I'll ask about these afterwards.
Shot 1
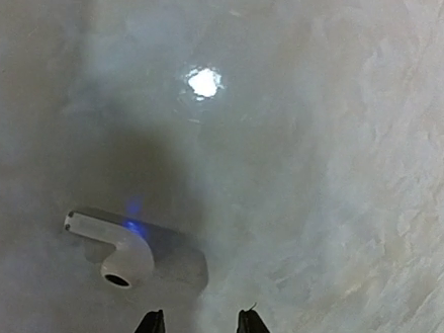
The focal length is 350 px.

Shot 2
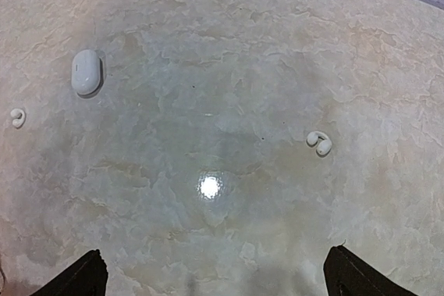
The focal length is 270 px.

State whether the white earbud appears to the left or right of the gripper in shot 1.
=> left
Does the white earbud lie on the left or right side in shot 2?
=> right
